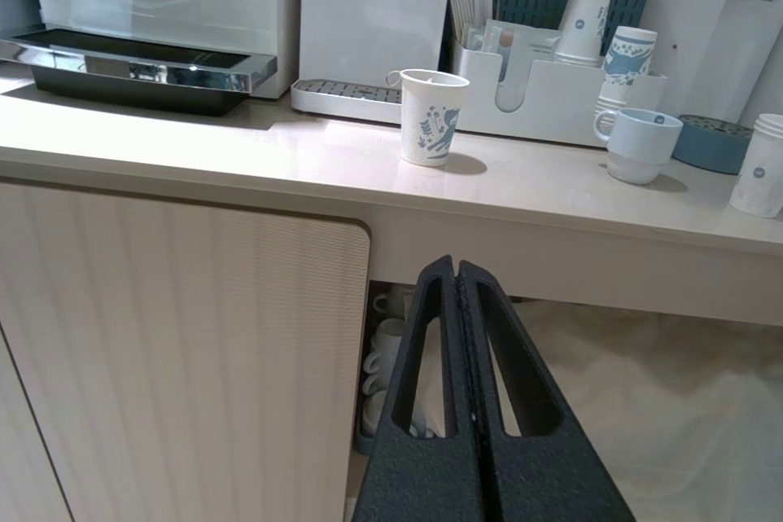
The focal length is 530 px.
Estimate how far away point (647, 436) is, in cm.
82.6
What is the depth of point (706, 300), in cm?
59.4
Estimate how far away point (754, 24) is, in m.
0.738
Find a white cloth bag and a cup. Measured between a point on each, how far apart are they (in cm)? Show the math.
White cloth bag: pixel (693, 392), depth ~ 80.9 cm
Cup: pixel (432, 88), depth ~ 53.5 cm
Gap across the image ~ 54.2 cm
Depth gap = 80.9 - 53.5 = 27.4 cm
Total distance = sqrt(gap across the image**2 + depth gap**2) = sqrt(54.2**2 + 27.4**2) = 60.7 cm
